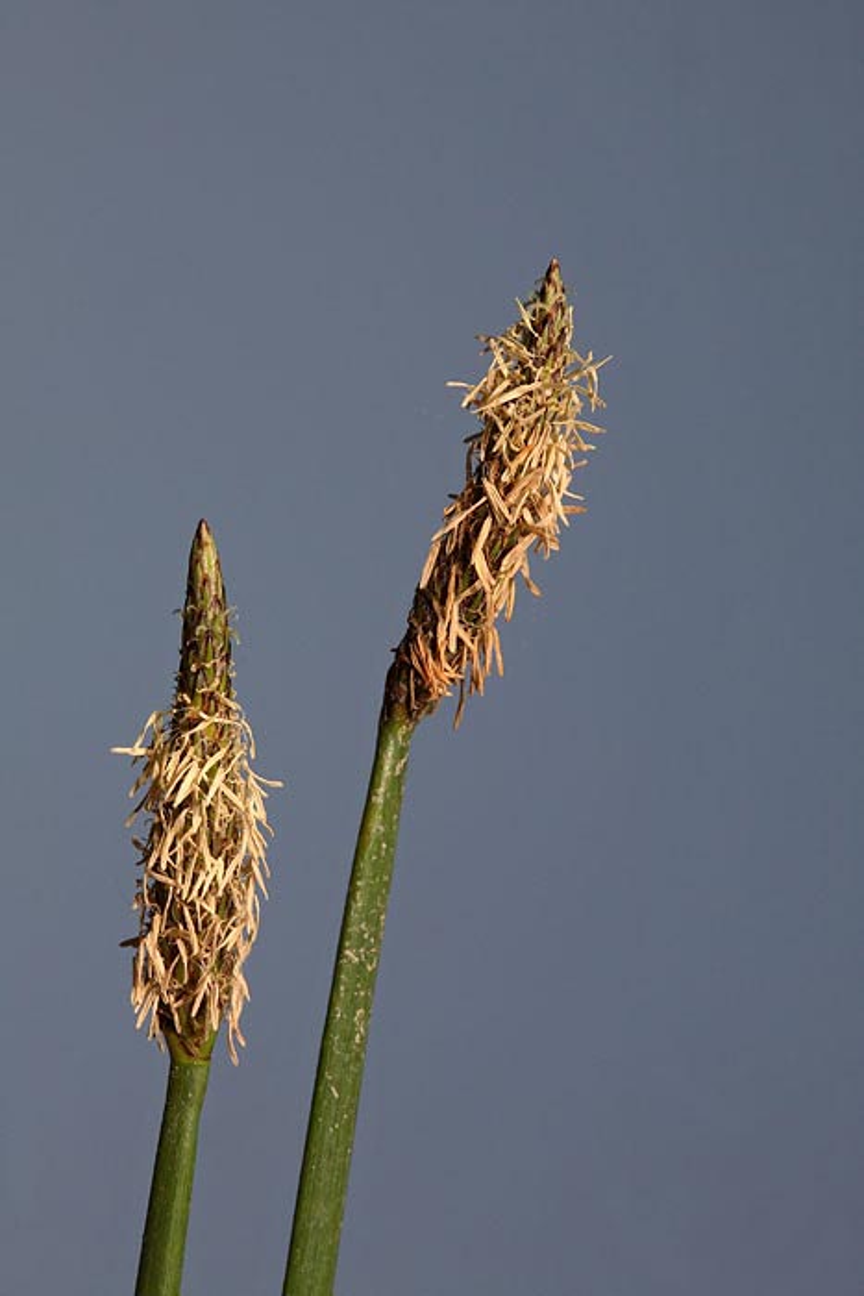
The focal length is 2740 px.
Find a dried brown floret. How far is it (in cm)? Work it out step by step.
Location: (197, 834)
Edge pixels: (193, 1052), (204, 523)
Apparent size = √((204 - 193)² + (1052 - 523)²) = 529 px
Real size ≈ 2.8 cm
Depth = focal length × real size / apparent size = 2740 × 2.8 / 529 = 14.5 cm
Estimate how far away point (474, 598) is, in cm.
14.2
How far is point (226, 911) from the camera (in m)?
0.146
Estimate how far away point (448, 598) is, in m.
0.141
